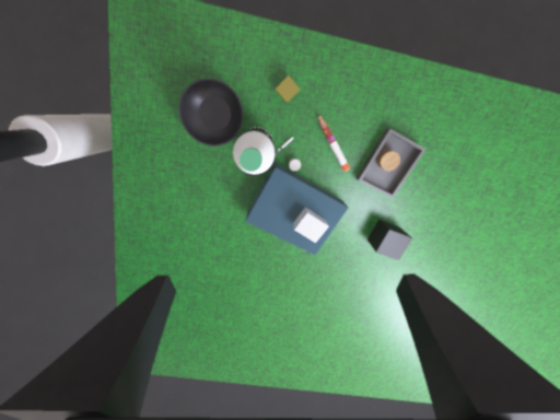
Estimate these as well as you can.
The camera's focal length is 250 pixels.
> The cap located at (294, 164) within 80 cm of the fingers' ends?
Yes.
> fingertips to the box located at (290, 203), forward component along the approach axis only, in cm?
Roughly 32.3 cm ahead of the tips.
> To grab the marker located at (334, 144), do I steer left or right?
Right, that's it.
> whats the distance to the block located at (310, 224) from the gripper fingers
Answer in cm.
Approximately 37.7 cm.
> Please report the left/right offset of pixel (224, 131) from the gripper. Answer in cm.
11.0 cm left to line up with pixel (224, 131).
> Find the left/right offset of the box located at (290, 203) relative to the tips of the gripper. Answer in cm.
Close to 1.6 cm right.
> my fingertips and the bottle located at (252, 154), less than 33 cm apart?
Yes.
